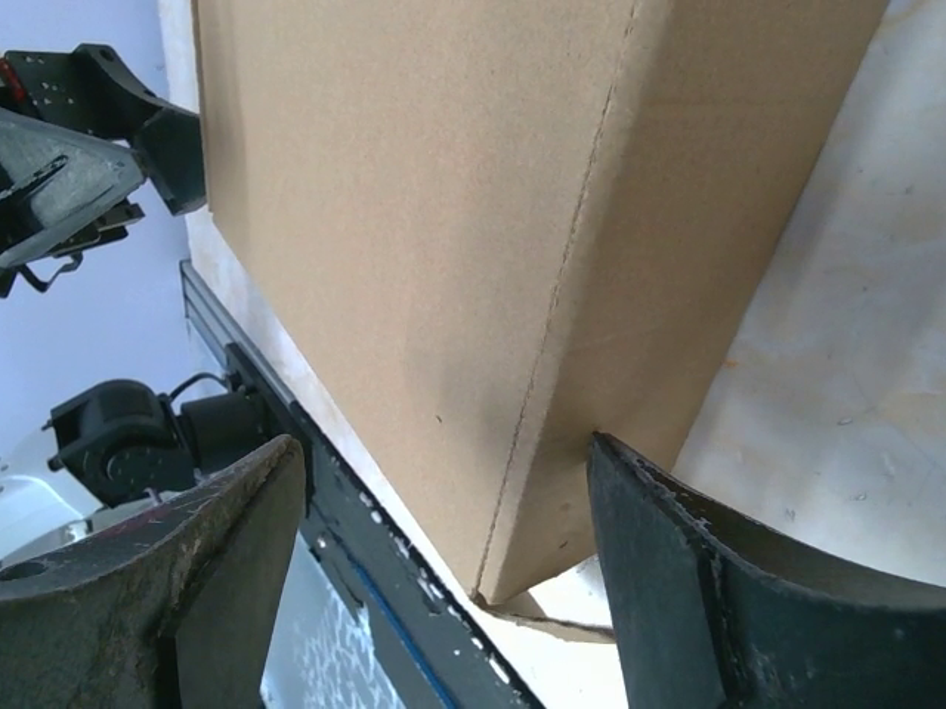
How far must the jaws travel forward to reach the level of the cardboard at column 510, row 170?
27 mm
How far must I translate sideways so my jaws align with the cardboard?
Right: 14 mm
